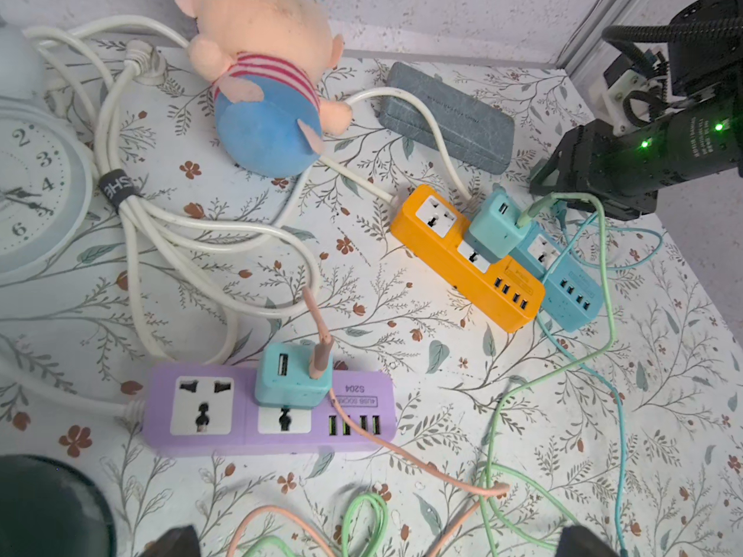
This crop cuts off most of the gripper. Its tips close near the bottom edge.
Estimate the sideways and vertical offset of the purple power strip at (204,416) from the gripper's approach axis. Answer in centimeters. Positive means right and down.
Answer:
-10.9, 6.5
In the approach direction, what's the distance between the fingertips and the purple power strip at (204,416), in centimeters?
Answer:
12.6
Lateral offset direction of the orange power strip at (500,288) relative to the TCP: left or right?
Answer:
right
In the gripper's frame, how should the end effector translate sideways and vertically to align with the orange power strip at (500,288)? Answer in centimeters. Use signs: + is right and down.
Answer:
10.3, 5.0
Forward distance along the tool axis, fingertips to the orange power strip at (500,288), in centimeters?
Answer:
27.7
